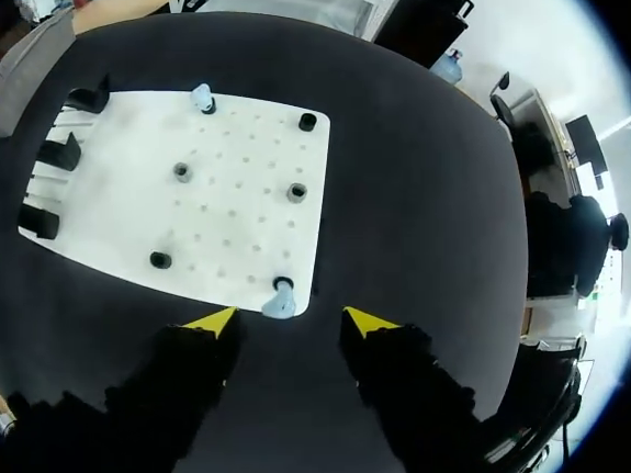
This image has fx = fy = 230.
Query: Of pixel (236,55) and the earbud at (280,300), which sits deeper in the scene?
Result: Pixel (236,55), it's more distant.
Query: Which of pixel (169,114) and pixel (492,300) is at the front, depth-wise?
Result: Pixel (169,114) is nearer the lens.
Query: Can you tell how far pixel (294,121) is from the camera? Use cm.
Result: Pixel (294,121) sits about 17.0 cm away.
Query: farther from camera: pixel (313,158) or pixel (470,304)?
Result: Pixel (470,304) is further away.
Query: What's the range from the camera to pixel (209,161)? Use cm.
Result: It's 14.7 cm away.
